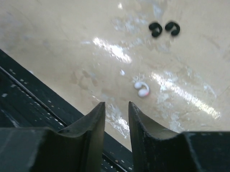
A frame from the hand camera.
What's the sideways correction so the jaws line up with the white earbud at [142, 89]?
Answer:
1.7 inches to the right.
What advance is still needed to bring the fingertips level with the white earbud at [142, 89]?
Answer:
About 2.8 inches.
